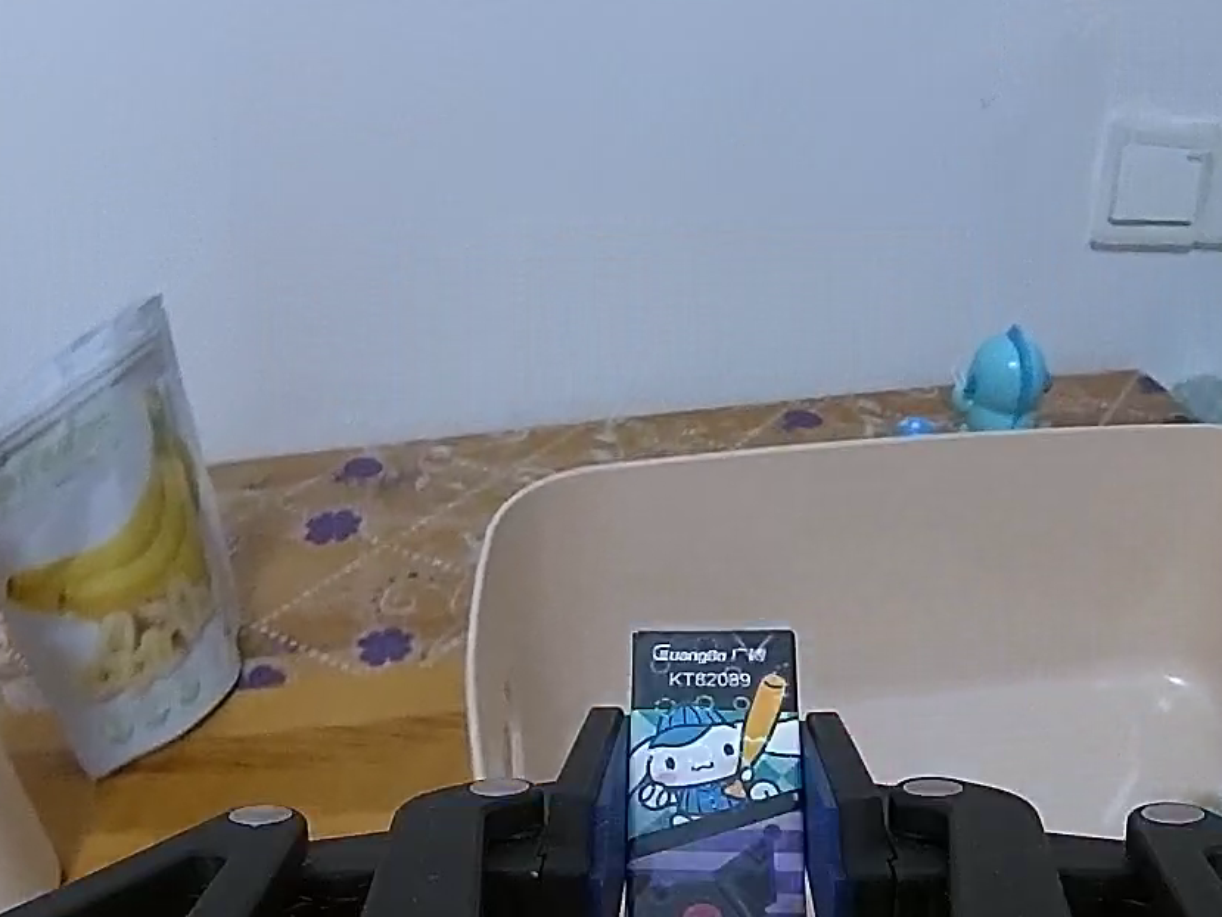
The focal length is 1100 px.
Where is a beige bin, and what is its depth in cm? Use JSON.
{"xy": [1069, 616], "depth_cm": 41.5}
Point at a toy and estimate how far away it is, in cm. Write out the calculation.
Pixel: (1003, 384)
Endpoints: (959, 417), (1044, 358)
Size in the image = √((1044 - 959)² + (417 - 358)²) = 103 px
Actual size ≈ 5.8 cm
Depth = focal length · actual size / size in the image = 1100 · 5.8 / 103 = 61.9 cm
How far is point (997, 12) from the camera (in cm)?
57.3
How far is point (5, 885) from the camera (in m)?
0.291
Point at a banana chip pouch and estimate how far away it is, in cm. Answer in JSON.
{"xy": [77, 484], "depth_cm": 34.6}
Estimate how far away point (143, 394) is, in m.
0.377
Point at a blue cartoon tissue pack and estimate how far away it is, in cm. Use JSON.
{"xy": [717, 736], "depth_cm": 13.7}
